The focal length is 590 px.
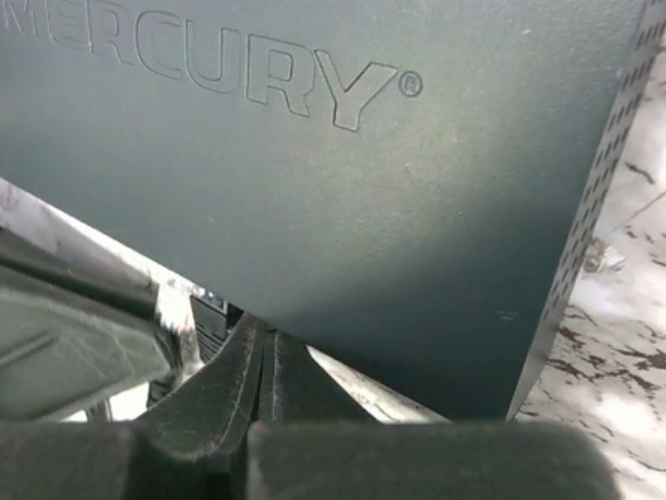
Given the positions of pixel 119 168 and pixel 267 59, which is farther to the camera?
pixel 119 168

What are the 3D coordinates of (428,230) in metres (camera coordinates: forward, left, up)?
(0.089, -0.014, 0.003)

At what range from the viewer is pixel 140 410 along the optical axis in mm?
219

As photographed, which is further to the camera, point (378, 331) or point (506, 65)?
point (378, 331)

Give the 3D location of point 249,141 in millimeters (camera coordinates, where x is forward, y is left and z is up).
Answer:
(103, 15, 19)

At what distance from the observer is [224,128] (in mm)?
105

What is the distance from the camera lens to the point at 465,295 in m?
0.090

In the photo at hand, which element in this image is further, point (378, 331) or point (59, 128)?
point (59, 128)

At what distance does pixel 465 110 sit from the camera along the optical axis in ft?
0.259

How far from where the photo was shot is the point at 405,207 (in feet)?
0.294

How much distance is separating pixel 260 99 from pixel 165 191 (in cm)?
3.5

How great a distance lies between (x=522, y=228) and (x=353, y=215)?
0.027 metres

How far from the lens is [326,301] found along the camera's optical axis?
0.106 metres

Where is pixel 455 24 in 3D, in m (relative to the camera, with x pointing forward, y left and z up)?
(0.075, -0.015, 0.029)

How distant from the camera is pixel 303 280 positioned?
108mm

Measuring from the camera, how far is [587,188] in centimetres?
7.6

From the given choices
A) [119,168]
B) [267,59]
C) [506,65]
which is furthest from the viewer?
[119,168]

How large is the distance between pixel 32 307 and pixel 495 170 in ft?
0.465

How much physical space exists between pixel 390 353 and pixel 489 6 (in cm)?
5.7

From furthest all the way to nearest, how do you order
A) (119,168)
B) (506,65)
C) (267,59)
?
(119,168) → (267,59) → (506,65)

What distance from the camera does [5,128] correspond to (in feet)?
0.493

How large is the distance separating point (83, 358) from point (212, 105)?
0.328 feet

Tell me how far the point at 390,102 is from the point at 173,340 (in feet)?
0.369
